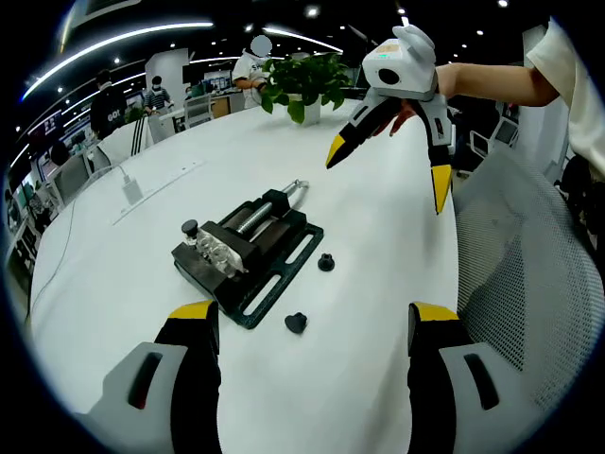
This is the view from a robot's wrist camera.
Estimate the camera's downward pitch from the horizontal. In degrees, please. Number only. 42
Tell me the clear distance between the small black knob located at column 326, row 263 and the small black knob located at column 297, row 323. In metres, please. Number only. 0.059
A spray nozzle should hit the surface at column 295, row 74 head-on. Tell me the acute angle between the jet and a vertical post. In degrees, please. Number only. 69
